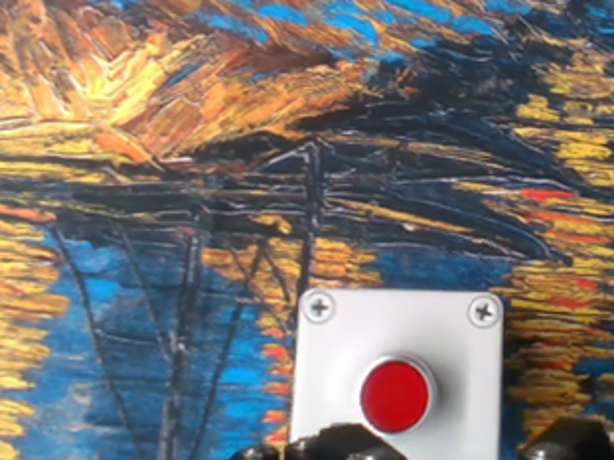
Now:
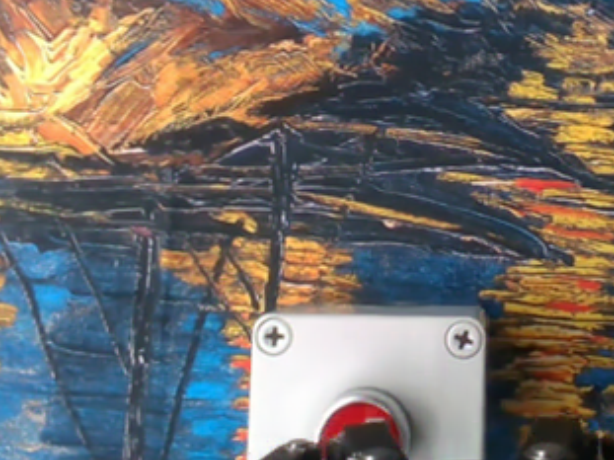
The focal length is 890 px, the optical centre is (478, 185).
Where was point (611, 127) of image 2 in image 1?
[606, 145]
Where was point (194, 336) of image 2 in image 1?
[231, 326]
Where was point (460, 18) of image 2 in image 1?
[475, 48]
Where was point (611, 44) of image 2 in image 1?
[606, 73]
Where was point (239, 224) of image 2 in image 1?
[275, 225]
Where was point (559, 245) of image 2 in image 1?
[560, 248]
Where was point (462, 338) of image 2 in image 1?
[483, 311]
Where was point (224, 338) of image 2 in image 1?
[257, 328]
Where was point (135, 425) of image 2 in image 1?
[173, 407]
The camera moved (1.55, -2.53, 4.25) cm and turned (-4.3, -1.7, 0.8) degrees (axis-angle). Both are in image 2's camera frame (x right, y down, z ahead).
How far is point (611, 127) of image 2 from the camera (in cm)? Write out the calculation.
In image 1: (606, 145)
Lens distortion: small
With the camera's turn undone = (606, 145) rotated by (4.3, 1.7, -0.8) degrees = (633, 75)
Shift in y = 75 - 127 = -52 px
Pixels from centre = 75 - 185 = -110 px
Depth = (focal length * move down - pixels from centre * move ahead) / shift = (890 * (-2.53) - (-110) * 4.25) / (-52) = (-2251.7 - (-467.5)) / (-52) = -1784.2 / (-52) = 34.3 cm
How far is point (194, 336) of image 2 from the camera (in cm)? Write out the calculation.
In image 1: (231, 326)
Lens distortion: small
With the camera's turn undone = (231, 326) rotated by (4.3, 1.7, -0.8) degrees = (263, 261)
Shift in y = 261 - 336 = -75 px
Pixels from centre = 261 - 185 = 76 px
Depth = (focal length * move down - pixels from centre * move ahead) / shift = (890 * (-2.53) - 76 * 4.25) / (-75) = (-2251.7 - 323) / (-75) = -2574.7 / (-75) = 34.3 cm
